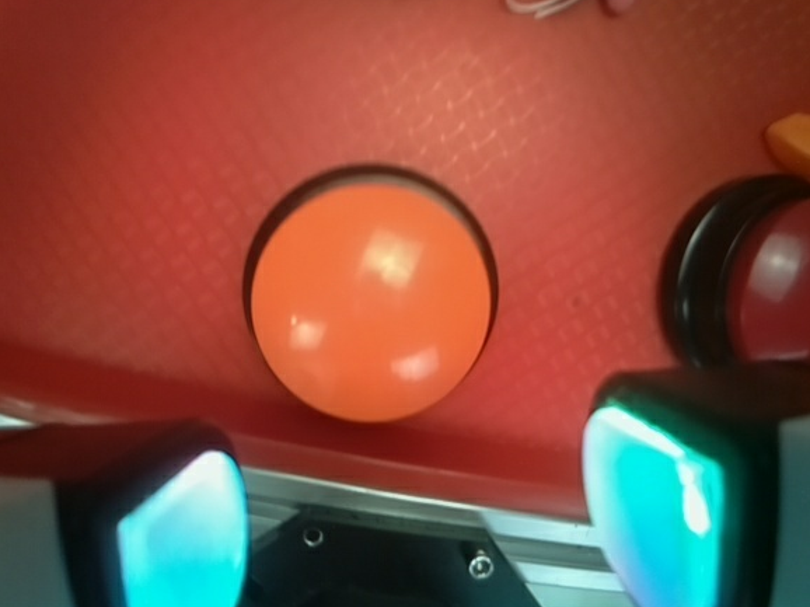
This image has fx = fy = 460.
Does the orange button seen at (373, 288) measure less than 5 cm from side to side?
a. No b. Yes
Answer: a.
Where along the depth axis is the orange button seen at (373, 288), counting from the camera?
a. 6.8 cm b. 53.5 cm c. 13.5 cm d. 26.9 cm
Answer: c.
